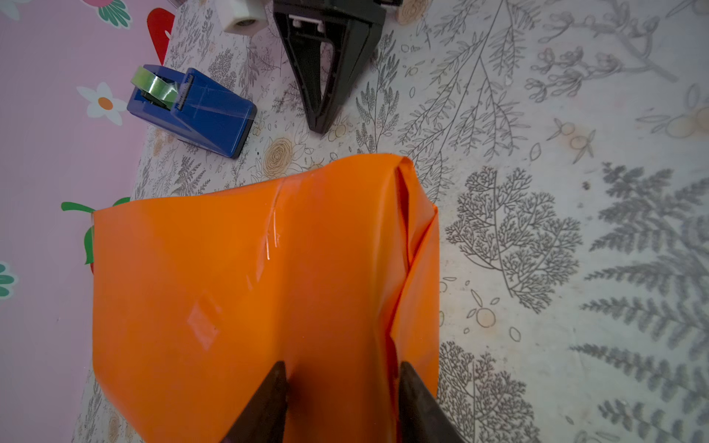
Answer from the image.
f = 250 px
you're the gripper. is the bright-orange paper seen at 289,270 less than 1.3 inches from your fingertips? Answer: No
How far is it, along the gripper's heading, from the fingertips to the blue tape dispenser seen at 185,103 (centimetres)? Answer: 19.3 centimetres more.
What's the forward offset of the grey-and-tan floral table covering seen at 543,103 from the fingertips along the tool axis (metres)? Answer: 0.091 metres more.
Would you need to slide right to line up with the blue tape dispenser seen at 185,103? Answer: No
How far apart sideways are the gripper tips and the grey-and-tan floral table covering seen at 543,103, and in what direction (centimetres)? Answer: It's 11.3 centimetres right.
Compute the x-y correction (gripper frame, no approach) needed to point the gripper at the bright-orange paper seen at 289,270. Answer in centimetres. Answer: You'd move 2.1 centimetres left and 2.9 centimetres up.
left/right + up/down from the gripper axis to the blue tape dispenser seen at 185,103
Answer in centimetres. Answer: Shift 14.2 centimetres left and 8.5 centimetres up.
